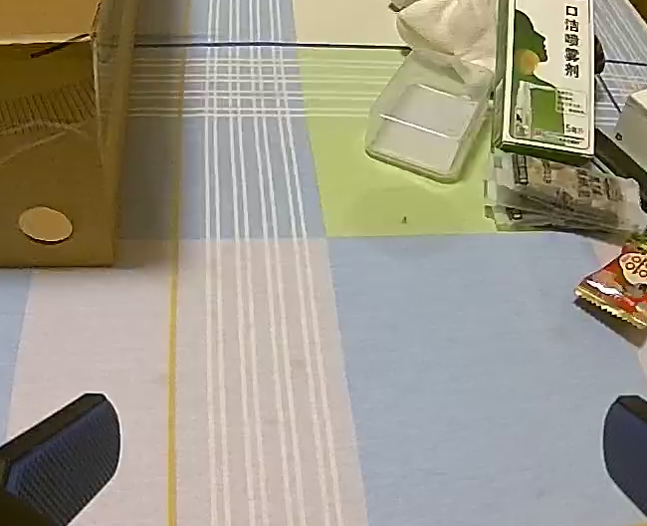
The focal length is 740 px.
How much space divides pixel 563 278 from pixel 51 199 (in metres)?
0.256

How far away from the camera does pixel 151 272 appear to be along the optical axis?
350mm

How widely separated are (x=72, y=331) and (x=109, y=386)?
3.4 centimetres

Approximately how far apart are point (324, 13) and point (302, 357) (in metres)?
0.288

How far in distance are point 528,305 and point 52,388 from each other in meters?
0.229

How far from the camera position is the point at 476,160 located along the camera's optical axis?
0.430 meters

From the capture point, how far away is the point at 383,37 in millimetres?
503

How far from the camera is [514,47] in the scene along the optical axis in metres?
0.418

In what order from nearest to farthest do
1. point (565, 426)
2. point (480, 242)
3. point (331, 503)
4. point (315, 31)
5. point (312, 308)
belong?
point (331, 503) → point (565, 426) → point (312, 308) → point (480, 242) → point (315, 31)

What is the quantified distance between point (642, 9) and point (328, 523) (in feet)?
3.394

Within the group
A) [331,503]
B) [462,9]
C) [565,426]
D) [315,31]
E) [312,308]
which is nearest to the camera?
[331,503]

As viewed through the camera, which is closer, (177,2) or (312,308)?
(312,308)

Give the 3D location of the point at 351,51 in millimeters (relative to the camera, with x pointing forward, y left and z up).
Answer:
(489, -18, 143)

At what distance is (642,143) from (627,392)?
0.184 metres

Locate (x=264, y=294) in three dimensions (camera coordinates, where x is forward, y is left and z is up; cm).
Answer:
(35.0, 2.8, -1.5)

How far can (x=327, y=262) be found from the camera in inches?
14.43

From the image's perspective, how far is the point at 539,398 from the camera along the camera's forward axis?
0.327m

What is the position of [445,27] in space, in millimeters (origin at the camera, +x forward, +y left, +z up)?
(461, -78, 152)

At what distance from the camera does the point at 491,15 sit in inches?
18.04

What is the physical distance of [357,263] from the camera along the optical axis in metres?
0.369

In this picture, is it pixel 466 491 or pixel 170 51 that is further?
pixel 170 51

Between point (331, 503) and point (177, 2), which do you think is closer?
point (331, 503)

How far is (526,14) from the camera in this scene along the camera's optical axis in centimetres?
42.2
